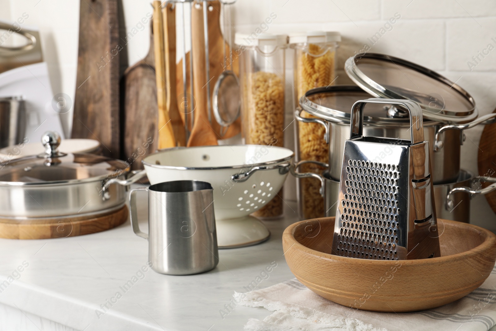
1. What depth does the camera see the metal box grater at? [inches] Leave out the unit.
37.0
2. From where the camera stands, is the stainless steel saucepan near <443, 192> or the glass pasta container near <311, 134> closer?
stainless steel saucepan
3. Please compare pixel <340, 48> and the white enamel colander and say which is nearer to the camera.
white enamel colander
4. If you measured from the camera, would pixel <341, 130> or pixel <481, 268> be closer?
pixel <481, 268>
